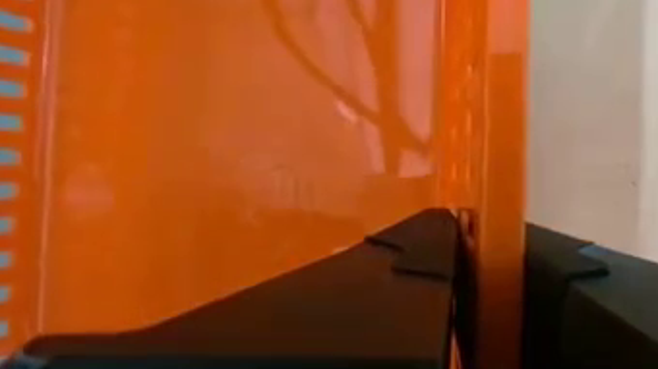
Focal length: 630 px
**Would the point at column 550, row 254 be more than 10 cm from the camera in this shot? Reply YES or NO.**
NO

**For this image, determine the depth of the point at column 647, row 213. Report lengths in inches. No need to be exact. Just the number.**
8

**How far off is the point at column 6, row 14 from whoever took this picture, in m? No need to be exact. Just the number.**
0.22

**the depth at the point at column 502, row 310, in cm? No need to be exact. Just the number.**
7

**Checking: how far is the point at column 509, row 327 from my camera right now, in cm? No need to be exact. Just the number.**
7

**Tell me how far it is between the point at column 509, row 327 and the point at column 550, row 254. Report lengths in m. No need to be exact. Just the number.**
0.01

